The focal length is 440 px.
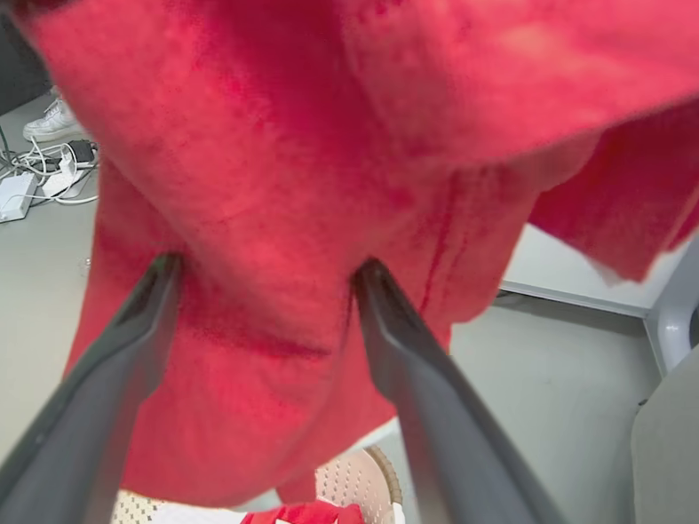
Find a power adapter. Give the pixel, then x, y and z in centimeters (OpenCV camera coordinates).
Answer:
(8, 190), at (-93.4, -19.6, 103.4)

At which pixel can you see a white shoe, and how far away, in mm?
(54, 120), 1294 mm

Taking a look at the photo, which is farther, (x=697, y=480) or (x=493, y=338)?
(x=493, y=338)

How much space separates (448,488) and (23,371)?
82.9 cm

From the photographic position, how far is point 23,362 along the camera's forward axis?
0.663m

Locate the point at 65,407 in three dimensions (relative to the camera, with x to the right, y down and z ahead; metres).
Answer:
(-0.044, 0.023, 0.061)

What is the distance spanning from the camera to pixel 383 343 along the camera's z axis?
0.275 feet

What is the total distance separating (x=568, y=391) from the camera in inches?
27.59

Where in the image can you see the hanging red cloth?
(284, 150)

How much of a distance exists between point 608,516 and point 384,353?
636 mm

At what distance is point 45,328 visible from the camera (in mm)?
725

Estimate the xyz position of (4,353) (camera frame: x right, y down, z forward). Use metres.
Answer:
(-0.612, 0.166, 0.678)

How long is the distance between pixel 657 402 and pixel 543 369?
0.240 meters

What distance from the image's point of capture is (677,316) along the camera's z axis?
0.701m

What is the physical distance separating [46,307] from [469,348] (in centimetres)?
78.3

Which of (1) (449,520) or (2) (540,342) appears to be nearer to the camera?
(1) (449,520)

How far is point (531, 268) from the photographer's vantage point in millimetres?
730

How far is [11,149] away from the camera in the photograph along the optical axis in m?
1.238

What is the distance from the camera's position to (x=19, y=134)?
4.376 feet
